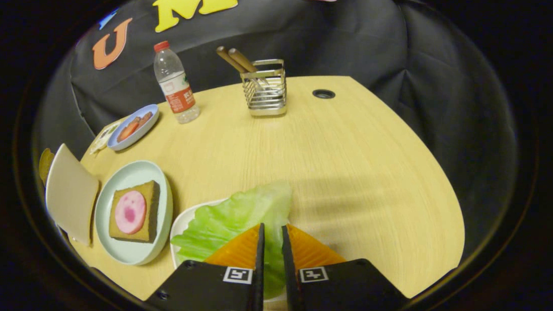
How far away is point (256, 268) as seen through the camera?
71 millimetres

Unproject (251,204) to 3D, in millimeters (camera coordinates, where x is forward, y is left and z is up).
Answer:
(156, 26, -56)

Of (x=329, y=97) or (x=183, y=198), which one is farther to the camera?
(x=329, y=97)

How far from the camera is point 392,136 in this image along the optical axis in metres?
0.239

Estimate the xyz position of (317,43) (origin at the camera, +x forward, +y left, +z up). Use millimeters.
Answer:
(463, -156, 501)

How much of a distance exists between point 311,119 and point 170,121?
0.357 m

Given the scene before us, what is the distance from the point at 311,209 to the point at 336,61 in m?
0.660

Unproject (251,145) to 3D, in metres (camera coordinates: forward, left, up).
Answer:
(0.251, 0.039, 0.018)

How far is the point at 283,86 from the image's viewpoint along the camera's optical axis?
0.892 ft

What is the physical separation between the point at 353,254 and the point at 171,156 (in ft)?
1.048

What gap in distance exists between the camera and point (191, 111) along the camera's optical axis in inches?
12.79

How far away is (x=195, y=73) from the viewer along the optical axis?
1.650 feet

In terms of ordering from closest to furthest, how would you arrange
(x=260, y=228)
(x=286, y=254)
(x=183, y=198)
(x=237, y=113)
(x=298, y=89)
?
1. (x=286, y=254)
2. (x=260, y=228)
3. (x=183, y=198)
4. (x=237, y=113)
5. (x=298, y=89)

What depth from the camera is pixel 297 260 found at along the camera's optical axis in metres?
0.081

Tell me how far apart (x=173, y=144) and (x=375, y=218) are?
36.3cm

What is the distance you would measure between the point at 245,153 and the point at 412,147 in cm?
29.3

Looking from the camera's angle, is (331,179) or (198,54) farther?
(198,54)

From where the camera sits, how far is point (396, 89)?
1.740 feet

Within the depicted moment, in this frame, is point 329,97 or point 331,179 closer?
point 331,179

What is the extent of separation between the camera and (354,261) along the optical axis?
0.204ft

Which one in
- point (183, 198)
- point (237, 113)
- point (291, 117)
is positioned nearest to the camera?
point (183, 198)

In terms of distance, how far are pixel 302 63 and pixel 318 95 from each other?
302mm

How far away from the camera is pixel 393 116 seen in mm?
290
